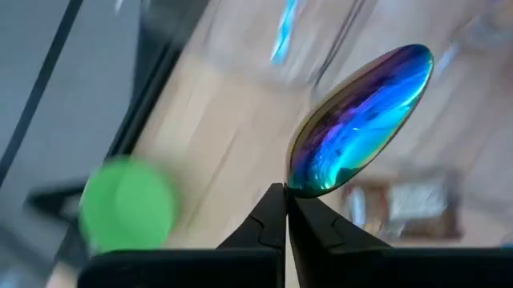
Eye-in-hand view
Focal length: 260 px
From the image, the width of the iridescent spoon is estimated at 0.9 inches.
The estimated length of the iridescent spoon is 2.4 inches.
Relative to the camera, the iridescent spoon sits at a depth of 3.1 inches.
